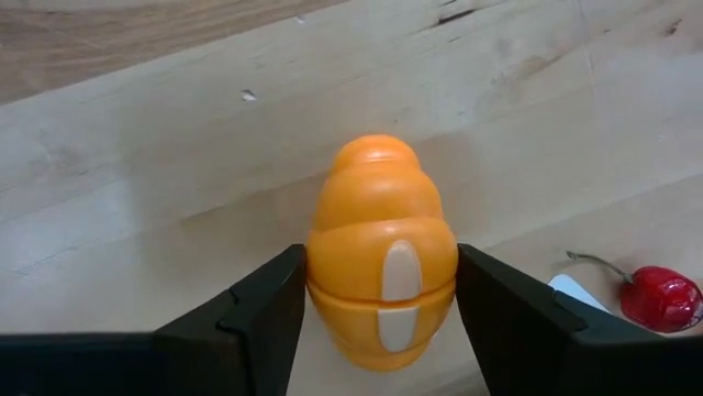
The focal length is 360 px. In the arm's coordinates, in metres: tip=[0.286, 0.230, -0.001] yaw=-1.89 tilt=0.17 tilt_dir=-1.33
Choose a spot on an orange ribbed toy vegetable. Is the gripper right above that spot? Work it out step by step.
Orange ribbed toy vegetable: at (381, 264)
Spot straight below the gripper: (386, 263)
Offset right in the picture ≈ -0.006 m
Offset up in the picture ≈ 0.010 m
Picture right, in the arm's axes = (cos(yaw), sin(yaw)) = (cos(-1.89), sin(-1.89)) = (-0.314, -0.949)
Picture up, in the arm's axes = (-sin(yaw), cos(yaw)) = (0.949, -0.314)
Move = offset right × picture right + offset up × picture up = -0.006 × (-0.314, -0.949) + 0.010 × (0.949, -0.314) = (0.011, 0.003) m
Target = tip + move = (0.286, 0.230) + (0.011, 0.003) = (0.297, 0.233) m
Distance to move = √(0.011² + 0.003²) = 0.011 m
Lined up (within 0.02 m)? 0.011 < 0.02, so yes
